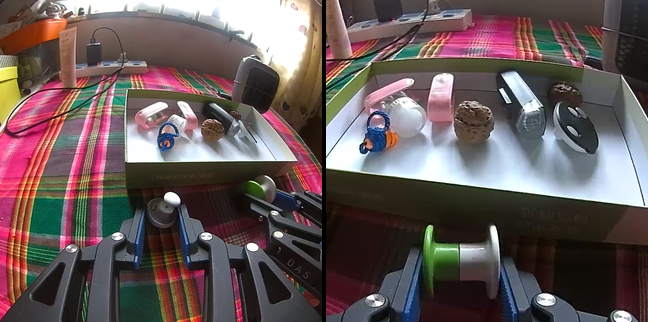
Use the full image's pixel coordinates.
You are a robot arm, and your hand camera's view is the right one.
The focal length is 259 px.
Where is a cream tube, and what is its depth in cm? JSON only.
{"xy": [335, 18], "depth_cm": 30.1}
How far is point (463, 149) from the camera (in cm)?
18.2
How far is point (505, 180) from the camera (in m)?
0.161
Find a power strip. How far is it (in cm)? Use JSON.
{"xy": [413, 22], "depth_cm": 37.8}
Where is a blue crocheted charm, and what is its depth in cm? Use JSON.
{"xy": [377, 133], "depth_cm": 17.4}
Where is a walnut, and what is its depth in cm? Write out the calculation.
Location: (473, 122)
Edge pixels: (473, 101), (473, 143)
Size in pixels = 143 - 101 = 42 px
Physical size ~ 2.9 cm
Distance from the camera = focal length * physical size / size in pixels = 259 * 2.9 / 42 = 17.9 cm
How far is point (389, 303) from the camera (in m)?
0.078
